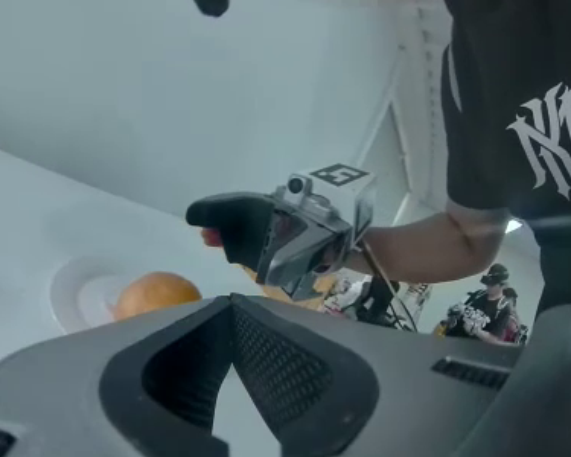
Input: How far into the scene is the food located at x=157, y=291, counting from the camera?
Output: 18.8 cm
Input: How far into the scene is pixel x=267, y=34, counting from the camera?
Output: 63.9 cm
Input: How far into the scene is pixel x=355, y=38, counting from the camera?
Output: 102.9 cm
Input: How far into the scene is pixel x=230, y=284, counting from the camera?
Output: 43.8 cm
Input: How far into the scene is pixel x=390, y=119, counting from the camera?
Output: 243.2 cm
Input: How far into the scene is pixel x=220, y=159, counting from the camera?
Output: 77.8 cm
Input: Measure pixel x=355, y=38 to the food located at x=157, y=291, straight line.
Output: 146.4 cm
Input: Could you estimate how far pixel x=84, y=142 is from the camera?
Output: 40.2 cm
